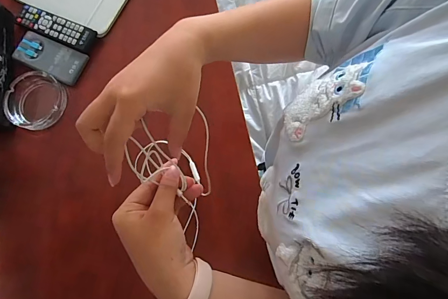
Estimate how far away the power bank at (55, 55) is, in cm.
59.7
